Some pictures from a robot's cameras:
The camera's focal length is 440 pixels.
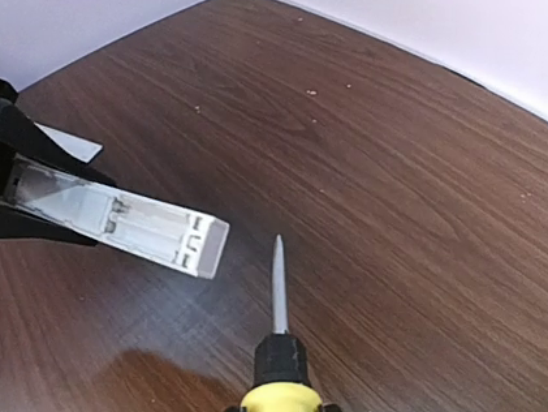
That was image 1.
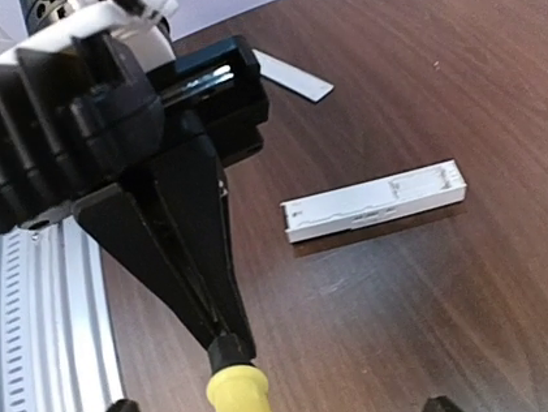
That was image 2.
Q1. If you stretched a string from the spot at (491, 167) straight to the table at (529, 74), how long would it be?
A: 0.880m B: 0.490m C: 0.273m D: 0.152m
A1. D

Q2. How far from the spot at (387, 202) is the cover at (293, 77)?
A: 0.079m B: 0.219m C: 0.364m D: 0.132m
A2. B

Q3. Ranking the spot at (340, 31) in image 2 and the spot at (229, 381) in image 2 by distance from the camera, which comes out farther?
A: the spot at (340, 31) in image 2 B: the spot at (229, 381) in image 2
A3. A

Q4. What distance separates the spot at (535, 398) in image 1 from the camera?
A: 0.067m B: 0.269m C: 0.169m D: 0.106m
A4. B

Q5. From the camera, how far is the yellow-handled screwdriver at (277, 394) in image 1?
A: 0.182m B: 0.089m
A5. B

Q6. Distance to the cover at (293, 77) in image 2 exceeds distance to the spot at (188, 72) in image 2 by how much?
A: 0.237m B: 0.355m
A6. B

